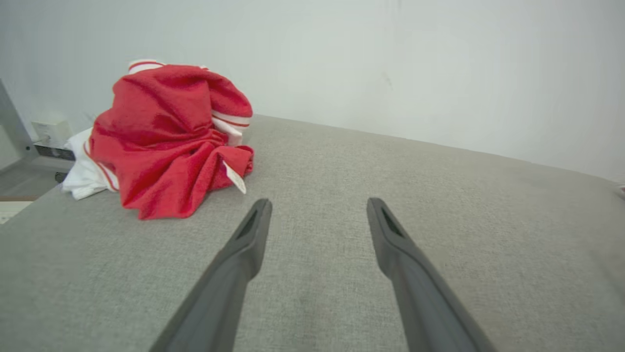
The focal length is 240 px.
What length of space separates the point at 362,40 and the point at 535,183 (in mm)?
457

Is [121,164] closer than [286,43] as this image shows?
Yes

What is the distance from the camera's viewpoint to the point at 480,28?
0.540 meters

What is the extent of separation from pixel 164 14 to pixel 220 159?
0.579 metres

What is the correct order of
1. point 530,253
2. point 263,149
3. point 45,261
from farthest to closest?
1. point 263,149
2. point 530,253
3. point 45,261

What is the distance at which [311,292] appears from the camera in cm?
18.1

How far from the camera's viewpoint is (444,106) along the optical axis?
63.9 cm

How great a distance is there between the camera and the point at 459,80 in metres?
0.603

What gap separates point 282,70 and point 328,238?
20.61 inches

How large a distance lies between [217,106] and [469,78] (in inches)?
24.57

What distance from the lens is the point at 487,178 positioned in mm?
352

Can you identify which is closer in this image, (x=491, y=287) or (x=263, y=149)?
(x=491, y=287)

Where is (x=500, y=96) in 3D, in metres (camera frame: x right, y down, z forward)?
(0.496, -0.192, 0.614)

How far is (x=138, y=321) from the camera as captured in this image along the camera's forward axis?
0.153 metres

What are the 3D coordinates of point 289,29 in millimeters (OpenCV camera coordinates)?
(-53, -339, 574)

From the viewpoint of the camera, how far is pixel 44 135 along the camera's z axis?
762 mm

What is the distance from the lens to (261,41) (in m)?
0.593

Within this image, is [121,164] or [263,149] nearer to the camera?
[121,164]

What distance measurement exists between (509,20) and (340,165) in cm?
57.4

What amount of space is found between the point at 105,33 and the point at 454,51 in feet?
2.950

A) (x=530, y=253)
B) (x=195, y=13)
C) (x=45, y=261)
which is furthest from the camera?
(x=195, y=13)

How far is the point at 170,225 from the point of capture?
0.696ft

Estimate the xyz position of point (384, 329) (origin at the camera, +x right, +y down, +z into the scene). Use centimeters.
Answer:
(5.1, 11.2, 16.7)
